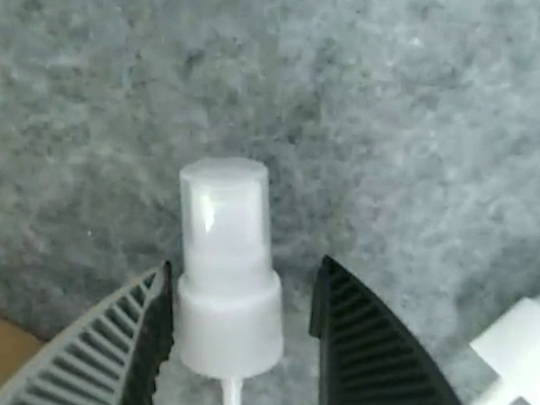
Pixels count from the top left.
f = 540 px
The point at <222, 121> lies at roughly 11.3cm from the camera.
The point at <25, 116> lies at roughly 11.1cm from the camera.
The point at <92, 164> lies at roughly 11.5cm from the camera.
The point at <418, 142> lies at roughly 11.7cm from the camera.
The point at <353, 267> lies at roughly 12.6cm from the camera.
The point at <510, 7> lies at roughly 11.0cm from the camera.
